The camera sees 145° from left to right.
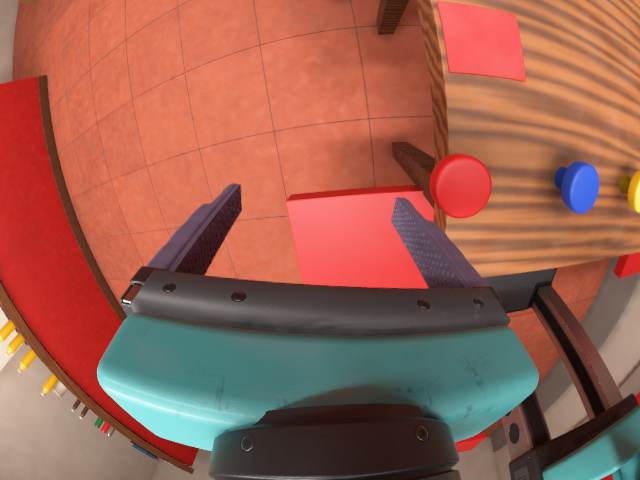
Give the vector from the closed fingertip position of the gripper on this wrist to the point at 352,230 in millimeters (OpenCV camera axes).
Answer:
(74, 10, 356)

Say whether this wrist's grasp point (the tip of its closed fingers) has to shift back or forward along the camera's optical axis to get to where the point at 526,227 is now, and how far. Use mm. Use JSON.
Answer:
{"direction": "forward", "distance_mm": 23}

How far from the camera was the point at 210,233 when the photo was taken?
0.446ft

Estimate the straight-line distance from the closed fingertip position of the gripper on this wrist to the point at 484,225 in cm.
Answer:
18.7

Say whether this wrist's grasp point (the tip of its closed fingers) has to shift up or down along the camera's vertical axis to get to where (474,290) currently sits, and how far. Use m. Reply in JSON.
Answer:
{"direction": "down", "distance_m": 0.050}

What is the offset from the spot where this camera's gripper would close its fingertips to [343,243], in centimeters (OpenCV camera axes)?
(5.5, 3.9, 37.5)

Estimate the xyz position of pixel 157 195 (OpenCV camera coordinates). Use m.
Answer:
(-0.888, -0.243, 1.168)

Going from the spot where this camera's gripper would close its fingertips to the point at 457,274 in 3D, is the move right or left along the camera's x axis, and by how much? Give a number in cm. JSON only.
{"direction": "right", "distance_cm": 6.9}

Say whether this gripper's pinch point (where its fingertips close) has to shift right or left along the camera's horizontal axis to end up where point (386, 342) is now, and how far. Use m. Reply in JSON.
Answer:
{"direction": "right", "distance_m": 0.019}

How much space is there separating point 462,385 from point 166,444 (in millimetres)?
3404

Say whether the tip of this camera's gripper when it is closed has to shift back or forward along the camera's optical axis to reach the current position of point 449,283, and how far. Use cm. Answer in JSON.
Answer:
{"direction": "back", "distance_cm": 8.9}

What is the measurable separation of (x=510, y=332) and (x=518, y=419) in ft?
2.427

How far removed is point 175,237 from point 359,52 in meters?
0.977

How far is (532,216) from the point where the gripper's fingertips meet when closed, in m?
0.251

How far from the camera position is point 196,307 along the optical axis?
0.214 feet

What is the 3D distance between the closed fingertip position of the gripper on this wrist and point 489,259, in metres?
0.218

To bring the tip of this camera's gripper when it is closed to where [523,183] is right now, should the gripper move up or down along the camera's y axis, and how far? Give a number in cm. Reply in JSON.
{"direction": "up", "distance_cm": 3.1}

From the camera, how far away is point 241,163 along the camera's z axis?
1.033 metres

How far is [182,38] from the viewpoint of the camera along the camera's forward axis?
76.6 centimetres

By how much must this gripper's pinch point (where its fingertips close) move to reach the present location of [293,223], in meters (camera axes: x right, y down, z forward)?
(-0.060, -0.007, 0.369)
